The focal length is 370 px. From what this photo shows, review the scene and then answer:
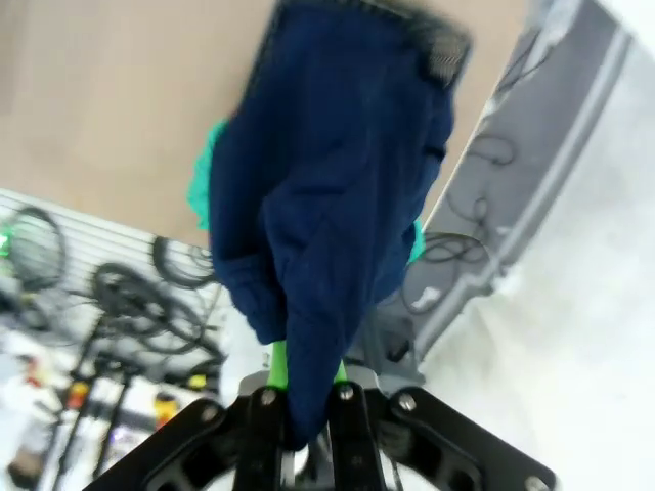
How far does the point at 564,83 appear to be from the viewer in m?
1.26

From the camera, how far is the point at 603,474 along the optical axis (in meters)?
0.85

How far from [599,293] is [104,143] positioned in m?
1.57

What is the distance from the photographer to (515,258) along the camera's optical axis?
1.67 metres

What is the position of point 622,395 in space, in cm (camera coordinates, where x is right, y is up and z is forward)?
(100.5, -47.8, 91.2)

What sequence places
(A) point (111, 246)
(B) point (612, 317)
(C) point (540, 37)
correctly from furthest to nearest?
(C) point (540, 37) → (B) point (612, 317) → (A) point (111, 246)

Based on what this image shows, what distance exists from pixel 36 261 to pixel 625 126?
2132 mm

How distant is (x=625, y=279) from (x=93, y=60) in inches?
63.19

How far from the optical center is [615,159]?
46.11 inches

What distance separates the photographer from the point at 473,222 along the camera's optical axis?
1.63 metres

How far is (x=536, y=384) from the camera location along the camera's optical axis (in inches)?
51.84

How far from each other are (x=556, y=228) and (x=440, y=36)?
1.44m

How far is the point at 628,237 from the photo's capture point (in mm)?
1058

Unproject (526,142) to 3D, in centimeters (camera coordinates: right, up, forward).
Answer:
(86.9, 49.0, 141.7)

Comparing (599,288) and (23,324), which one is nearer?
(23,324)

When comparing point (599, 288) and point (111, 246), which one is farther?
point (599, 288)

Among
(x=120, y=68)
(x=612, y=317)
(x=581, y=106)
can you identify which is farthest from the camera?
(x=581, y=106)

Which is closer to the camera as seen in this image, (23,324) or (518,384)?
(23,324)

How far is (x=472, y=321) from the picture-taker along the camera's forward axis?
5.607 feet

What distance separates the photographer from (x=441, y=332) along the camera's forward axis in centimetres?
192.1

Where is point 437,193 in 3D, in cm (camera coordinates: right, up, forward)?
(18.0, 9.9, 58.4)

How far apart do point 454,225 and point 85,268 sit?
146.2 cm

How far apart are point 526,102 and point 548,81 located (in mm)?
149
